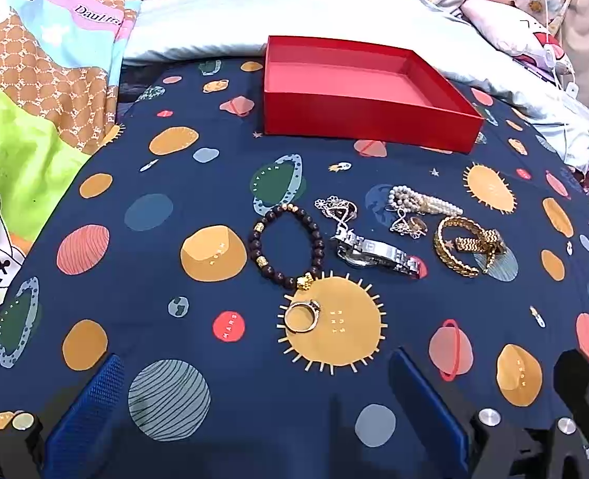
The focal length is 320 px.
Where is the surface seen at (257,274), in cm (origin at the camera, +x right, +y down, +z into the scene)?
(-2.4, 2.3, 21.1)

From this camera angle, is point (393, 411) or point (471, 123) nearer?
point (393, 411)

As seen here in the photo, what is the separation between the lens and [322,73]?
438 millimetres

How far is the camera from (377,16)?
704 mm

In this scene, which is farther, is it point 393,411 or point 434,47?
point 434,47

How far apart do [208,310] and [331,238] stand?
102mm

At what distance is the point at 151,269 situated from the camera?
205 millimetres

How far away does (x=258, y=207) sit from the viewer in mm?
250

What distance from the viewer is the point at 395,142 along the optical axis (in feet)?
1.06

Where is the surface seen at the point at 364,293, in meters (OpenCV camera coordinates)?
(0.046, 0.035, 0.208)

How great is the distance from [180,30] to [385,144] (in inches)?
17.35

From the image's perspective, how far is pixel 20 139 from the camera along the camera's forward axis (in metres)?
0.26

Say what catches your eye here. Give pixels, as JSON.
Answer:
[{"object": "metal ring", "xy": [303, 317]}]

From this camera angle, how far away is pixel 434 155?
318 millimetres

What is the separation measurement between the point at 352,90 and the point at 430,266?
286 millimetres

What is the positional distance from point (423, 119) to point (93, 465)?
15.35 inches

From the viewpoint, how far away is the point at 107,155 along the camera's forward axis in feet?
0.95

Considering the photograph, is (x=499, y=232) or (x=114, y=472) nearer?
(x=114, y=472)
